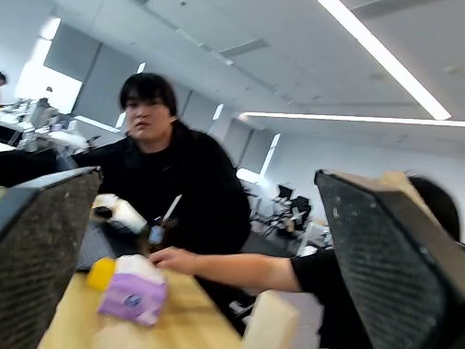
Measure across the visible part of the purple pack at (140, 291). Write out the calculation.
Physical size ≈ 11.9 cm
Edges: (111, 280), (164, 301)
Size in the image = √((164 − 111)² + (301 − 280)²) = 57 px
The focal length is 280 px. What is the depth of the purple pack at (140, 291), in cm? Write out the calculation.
Distance = focal length × physical size / size in the image = 280 × 11.9 / 57 = 58.5 cm
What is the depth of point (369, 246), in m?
0.065
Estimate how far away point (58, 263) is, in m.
0.067
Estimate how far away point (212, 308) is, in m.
0.715
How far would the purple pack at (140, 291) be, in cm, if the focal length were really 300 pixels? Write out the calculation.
Distance = focal length × physical size / size in the image = 300 × 11.9 / 57 = 62.6 cm
